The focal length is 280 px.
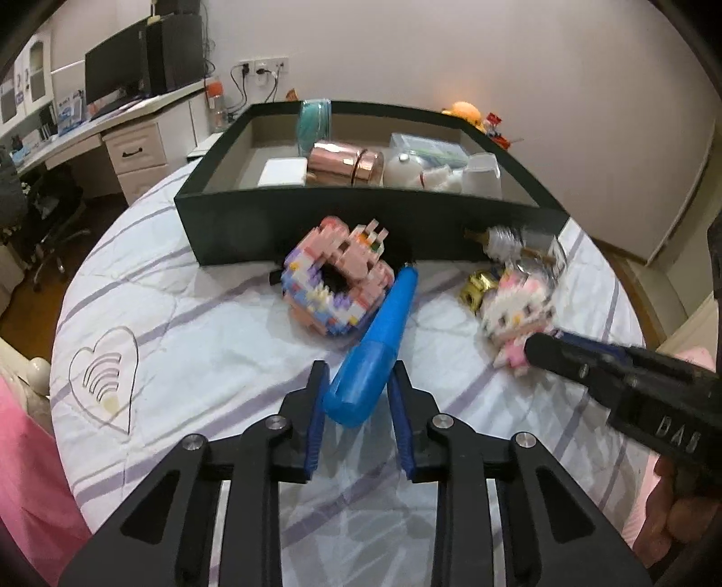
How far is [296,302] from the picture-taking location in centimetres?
13.3

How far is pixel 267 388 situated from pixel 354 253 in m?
0.079

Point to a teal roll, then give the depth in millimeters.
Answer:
[314,122], 228 millimeters

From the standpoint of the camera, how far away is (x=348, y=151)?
7.62 inches

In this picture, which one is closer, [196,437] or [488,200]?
[196,437]

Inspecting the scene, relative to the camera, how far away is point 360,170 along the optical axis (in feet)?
0.629

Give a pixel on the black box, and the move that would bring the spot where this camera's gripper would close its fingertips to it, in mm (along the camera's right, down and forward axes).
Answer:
(361, 217), offset (4, -81, 25)

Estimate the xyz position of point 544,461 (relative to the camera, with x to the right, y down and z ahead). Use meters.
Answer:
(0.053, 0.046, 0.054)

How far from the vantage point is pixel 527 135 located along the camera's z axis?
1128mm

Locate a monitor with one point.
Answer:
(115,72)

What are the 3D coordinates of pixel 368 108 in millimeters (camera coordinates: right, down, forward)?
(18, -238, 291)

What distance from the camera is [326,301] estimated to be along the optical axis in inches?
5.23

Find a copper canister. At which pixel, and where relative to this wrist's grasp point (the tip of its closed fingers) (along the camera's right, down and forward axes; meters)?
(348, 163), offset (-0.004, -0.135, 0.061)

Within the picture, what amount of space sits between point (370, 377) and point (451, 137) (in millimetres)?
355

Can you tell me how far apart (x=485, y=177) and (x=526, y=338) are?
129mm

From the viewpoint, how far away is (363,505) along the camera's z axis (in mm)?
93

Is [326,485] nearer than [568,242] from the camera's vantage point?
Yes

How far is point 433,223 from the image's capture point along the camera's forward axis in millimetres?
163

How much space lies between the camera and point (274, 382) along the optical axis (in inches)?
4.92

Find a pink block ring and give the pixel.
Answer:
(343, 276)

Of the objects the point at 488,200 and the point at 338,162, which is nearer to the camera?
the point at 488,200

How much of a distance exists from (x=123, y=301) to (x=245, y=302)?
92 mm
